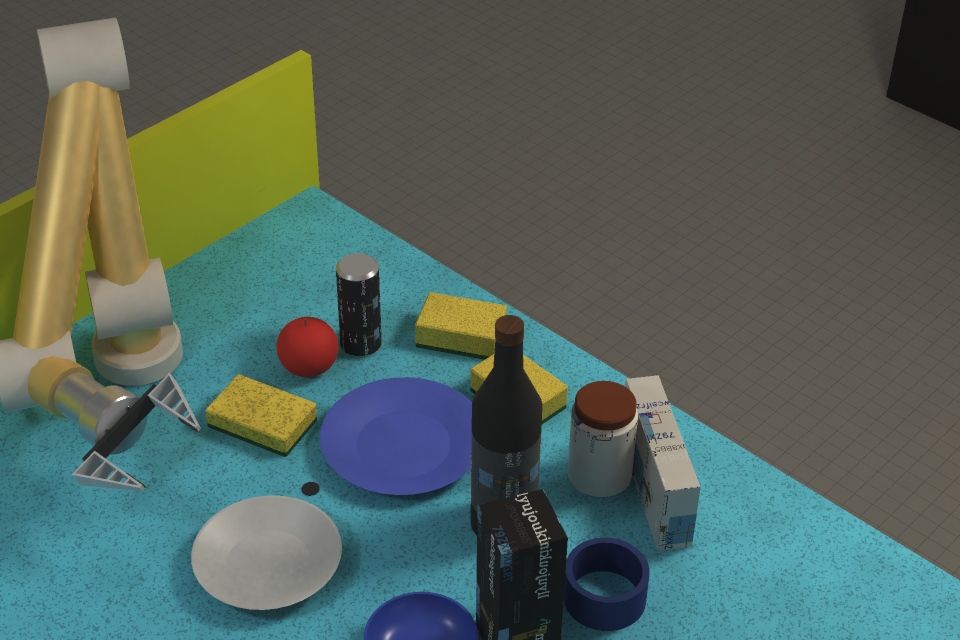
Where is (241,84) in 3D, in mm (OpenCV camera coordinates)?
(-317, -313, 2184)

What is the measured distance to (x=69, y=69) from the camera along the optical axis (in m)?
1.888

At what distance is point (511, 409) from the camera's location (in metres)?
1.732

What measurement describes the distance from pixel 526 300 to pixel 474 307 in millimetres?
1341

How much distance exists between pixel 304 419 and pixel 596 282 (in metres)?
1.601

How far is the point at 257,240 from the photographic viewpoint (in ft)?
7.466

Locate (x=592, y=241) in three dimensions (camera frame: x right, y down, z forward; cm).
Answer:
(24.6, -17.2, 360.2)

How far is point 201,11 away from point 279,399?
2538 mm

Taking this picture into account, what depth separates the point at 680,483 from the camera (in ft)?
5.910

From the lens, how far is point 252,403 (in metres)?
1.989

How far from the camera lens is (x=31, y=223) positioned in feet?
6.308

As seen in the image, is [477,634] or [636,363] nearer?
[477,634]

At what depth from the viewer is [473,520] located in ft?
6.122

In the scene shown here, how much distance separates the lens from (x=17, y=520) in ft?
6.176

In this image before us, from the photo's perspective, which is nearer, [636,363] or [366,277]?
[366,277]

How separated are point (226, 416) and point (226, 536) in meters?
0.175

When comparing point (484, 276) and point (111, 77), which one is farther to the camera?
point (484, 276)

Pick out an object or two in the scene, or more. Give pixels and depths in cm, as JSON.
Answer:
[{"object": "box", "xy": [663, 468], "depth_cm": 181.8}, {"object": "sponge", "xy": [458, 325], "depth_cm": 208.6}]
